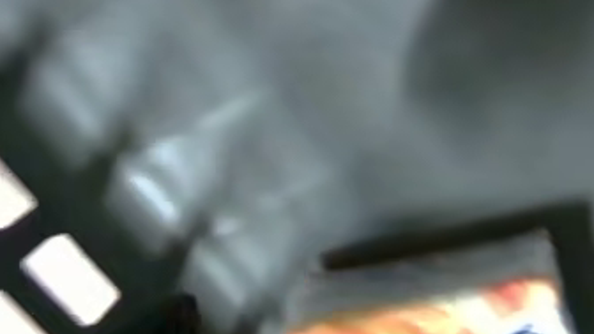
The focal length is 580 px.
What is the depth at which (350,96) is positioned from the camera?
0.150m

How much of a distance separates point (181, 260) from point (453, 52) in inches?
4.31

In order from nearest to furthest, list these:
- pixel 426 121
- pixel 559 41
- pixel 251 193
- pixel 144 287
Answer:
pixel 559 41
pixel 426 121
pixel 251 193
pixel 144 287

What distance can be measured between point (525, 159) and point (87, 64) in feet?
0.401

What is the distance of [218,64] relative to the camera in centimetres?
15.7

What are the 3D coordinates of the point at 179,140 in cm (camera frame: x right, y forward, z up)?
(-3.2, 17.3, 0.8)

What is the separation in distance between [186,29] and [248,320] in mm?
97

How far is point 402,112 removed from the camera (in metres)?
0.148

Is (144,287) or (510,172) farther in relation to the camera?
(144,287)

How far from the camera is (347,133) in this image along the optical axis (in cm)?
15.6

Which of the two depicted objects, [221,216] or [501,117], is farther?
[221,216]

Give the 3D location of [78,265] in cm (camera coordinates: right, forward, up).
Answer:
(-6.3, 18.7, -2.9)

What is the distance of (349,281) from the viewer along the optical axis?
16.5 centimetres

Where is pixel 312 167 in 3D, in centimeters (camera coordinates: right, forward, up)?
(0.5, 16.4, 0.0)

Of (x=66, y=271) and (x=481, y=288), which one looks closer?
(x=481, y=288)

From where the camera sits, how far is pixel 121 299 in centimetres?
19.4

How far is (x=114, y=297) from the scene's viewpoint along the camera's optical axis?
0.633ft

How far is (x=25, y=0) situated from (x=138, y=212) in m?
0.068

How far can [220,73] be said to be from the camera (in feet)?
0.520

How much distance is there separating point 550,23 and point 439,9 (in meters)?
0.027

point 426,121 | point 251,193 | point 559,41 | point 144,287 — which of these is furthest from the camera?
point 144,287

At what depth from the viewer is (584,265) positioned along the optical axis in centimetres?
15.1

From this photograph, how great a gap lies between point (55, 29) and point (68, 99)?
0.021 metres
